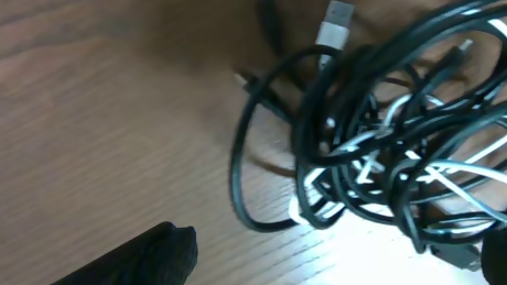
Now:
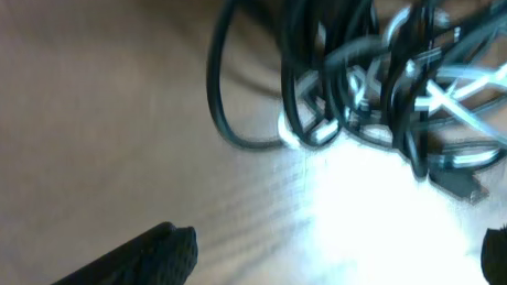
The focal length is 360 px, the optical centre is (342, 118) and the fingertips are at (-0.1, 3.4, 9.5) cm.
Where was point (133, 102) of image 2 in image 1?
[156, 185]
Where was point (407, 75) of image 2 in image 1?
[405, 160]
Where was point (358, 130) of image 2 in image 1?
[361, 205]
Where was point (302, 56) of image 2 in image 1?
[312, 152]
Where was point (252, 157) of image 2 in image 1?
[264, 235]
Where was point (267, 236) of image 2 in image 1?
out of view
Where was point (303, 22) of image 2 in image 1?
[315, 117]
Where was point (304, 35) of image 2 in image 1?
[314, 127]
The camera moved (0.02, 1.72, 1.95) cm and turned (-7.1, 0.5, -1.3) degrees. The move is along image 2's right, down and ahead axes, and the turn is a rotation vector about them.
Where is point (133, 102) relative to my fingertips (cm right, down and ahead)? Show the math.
In image 1: (156, 185)
Lens distortion: small
Without the rotation = (156, 185) rotated by (7.1, -0.5, 1.3) degrees = (154, 136)
Parallax in y = 136 - 102 = 34 px
Pixels from centre = 136 - 118 = 18 px
Depth = (focal length * move down - pixels from centre * move ahead) / parallax = (360 * 1.72 - 18 * 1.95) / 34 = (619.2 - 35.1) / 34 = 584.1 / 34 = 17.2 cm
Right of the camera = (x - centre x) * depth / focal length = (133 - 342) * 17.2 / 360 = -10.0 cm
Down from the camera = (y - centre y) * depth / focal length = (102 - 118) * 17.2 / 360 = -0.8 cm
Offset = (right, down, depth) - fingertips = (-10.0, -0.8, 17.2) - (-0.1, 3.4, 9.5) = (-9.9, -4.2, 7.7) cm
Between the fingers? no
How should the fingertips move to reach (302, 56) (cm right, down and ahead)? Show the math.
In image 1: (312, 152)
Lens distortion: small
Without the rotation = (312, 152) rotated by (7.1, -0.5, 1.3) degrees = (309, 107)
Parallax in y = 107 - 56 = 51 px
Pixels from centre = 107 - 118 = -11 px
Depth = (focal length * move down - pixels from centre * move ahead) / parallax = (360 * 1.72 - (-11) * 1.95) / 51 = (619.2 - (-21.45)) / 51 = 640.65 / 51 = 12.6 cm
Right of the camera = (x - centre x) * depth / focal length = (302 - 342) * 12.6 / 360 = -1.4 cm
Down from the camera = (y - centre y) * depth / focal length = (56 - 118) * 12.6 / 360 = -2.2 cm
Offset = (right, down, depth) - fingertips = (-1.4, -2.2, 12.6) - (-0.1, 3.4, 9.5) = (-1.3, -5.6, 3.1) cm
Between the fingers? no
